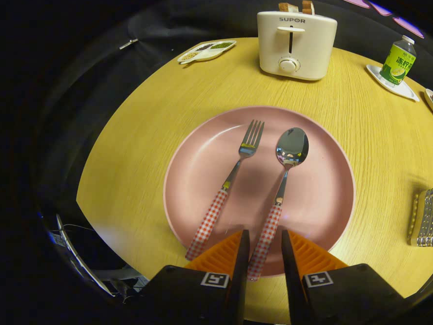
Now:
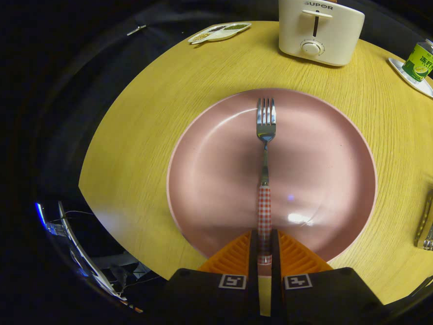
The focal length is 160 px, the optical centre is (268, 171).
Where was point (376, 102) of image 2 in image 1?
[352, 112]
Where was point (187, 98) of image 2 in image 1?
[178, 119]
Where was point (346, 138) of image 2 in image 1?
[323, 148]
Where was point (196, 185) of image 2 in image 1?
[189, 198]
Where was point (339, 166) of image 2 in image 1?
[318, 175]
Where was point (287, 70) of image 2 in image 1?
[267, 88]
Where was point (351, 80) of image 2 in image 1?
[327, 92]
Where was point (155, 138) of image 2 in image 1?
[150, 156]
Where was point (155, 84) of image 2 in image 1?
[147, 104]
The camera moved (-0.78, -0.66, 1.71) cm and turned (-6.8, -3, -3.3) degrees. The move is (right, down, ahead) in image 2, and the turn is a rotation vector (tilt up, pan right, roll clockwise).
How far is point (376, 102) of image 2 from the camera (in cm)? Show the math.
Same point in image 1: (352, 112)
Lens distortion: too large to triangulate
Depth by eye: about 18.2 cm
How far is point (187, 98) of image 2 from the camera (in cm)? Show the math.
Same point in image 1: (178, 119)
Lens distortion: too large to triangulate
Depth by eye: about 20.3 cm
